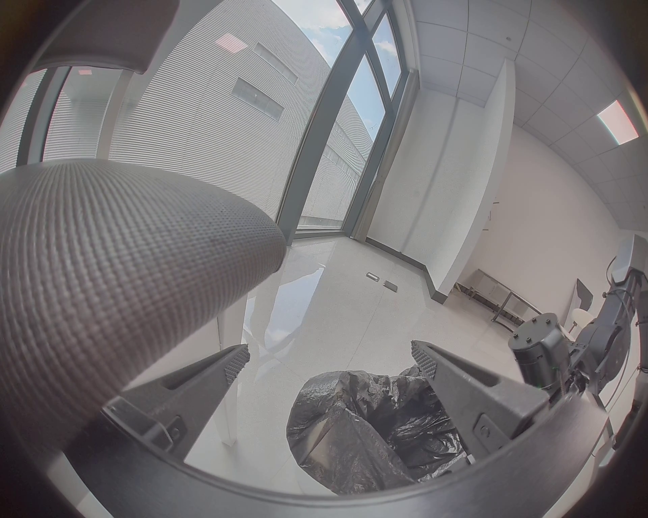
what is distance of pixel (407, 226) to the camera
[1] 0.6 metres
[2] 1.2 metres
[3] 2.5 metres
Answer:
[3]
What depth does the camera see pixel (358, 176) at?
[1] 7.6 metres
[2] 13.7 metres
[3] 2.3 metres
[4] 4.2 metres
Answer:
[3]
Please compute the straight-line distance between pixel (407, 226) and pixel (468, 186).
[1] 3.9 metres
[2] 1.1 metres
[3] 2.5 metres
[4] 1.6 metres
Answer:
[2]
Find the depth of pixel (444, 226).
[1] 2.2 metres
[2] 4.7 metres
[3] 3.2 metres
[4] 1.5 metres
Answer:
[1]
Which sits in front relative to the camera, pixel (283, 139) or pixel (274, 410)?
[1] pixel (283, 139)
[2] pixel (274, 410)
Answer:
[2]
Please report the distance between the lens and pixel (468, 186).
[1] 1.0 metres
[2] 1.7 metres
Answer:
[2]
what is distance of pixel (315, 286) to the camera
[1] 0.6 metres
[2] 1.6 metres
[3] 2.6 metres
[4] 1.0 metres
Answer:
[4]
